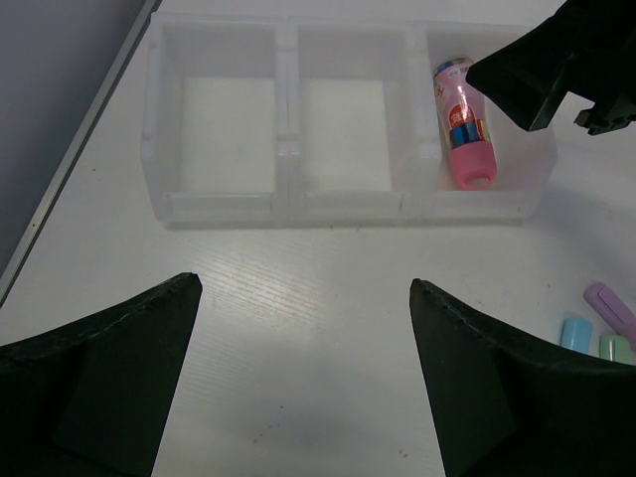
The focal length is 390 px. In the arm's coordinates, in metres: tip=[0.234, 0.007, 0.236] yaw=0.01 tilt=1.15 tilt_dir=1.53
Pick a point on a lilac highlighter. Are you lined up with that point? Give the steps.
Lilac highlighter: at (599, 295)
Where the gripper would land if lowered vertically: (287, 321)
Gap right in the image ~ 0.310 m
Gap up in the image ~ 0.028 m
Image right, in the arm's axes = (cos(yaw), sin(yaw)) = (cos(0.01), sin(0.01)) = (1.000, 0.010)
Image up, in the arm's axes = (-sin(yaw), cos(yaw)) = (-0.010, 1.000)
Move = gap right * image right + gap up * image up = 0.310 * (1.000, 0.010) + 0.028 * (-0.010, 1.000) = (0.310, 0.031) m
Goal = tip + move = (0.234, 0.007) + (0.310, 0.031) = (0.544, 0.038) m
Distance to move = sqrt(0.310**2 + 0.031**2) = 0.312 m
Lined up (within 0.02 m)? 0.312 >= 0.02, so no
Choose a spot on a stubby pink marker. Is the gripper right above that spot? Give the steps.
Stubby pink marker: at (460, 101)
Where the gripper would land if lowered vertically: (287, 321)
Gap right in the image ~ 0.166 m
Gap up in the image ~ 0.216 m
Image right, in the arm's axes = (cos(yaw), sin(yaw)) = (cos(0.01), sin(0.01)) = (1.000, 0.010)
Image up, in the arm's axes = (-sin(yaw), cos(yaw)) = (-0.010, 1.000)
Move = gap right * image right + gap up * image up = 0.166 * (1.000, 0.010) + 0.216 * (-0.010, 1.000) = (0.164, 0.218) m
Goal = tip + move = (0.234, 0.007) + (0.164, 0.218) = (0.398, 0.225) m
Distance to move = sqrt(0.164**2 + 0.218**2) = 0.273 m
Lined up (within 0.02 m)? 0.273 >= 0.02, so no
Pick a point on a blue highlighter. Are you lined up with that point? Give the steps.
Blue highlighter: at (577, 328)
Where the gripper would land if lowered vertically: (287, 321)
Gap right in the image ~ 0.284 m
Gap up in the image ~ -0.004 m
Image right, in the arm's axes = (cos(yaw), sin(yaw)) = (cos(0.01), sin(0.01)) = (1.000, 0.010)
Image up, in the arm's axes = (-sin(yaw), cos(yaw)) = (-0.010, 1.000)
Move = gap right * image right + gap up * image up = 0.284 * (1.000, 0.010) + (-0.004) * (-0.010, 1.000) = (0.284, -0.001) m
Goal = tip + move = (0.234, 0.007) + (0.284, -0.001) = (0.518, 0.006) m
Distance to move = sqrt(0.284**2 + (-0.001)**2) = 0.284 m
Lined up (within 0.02 m)? 0.284 >= 0.02, so no
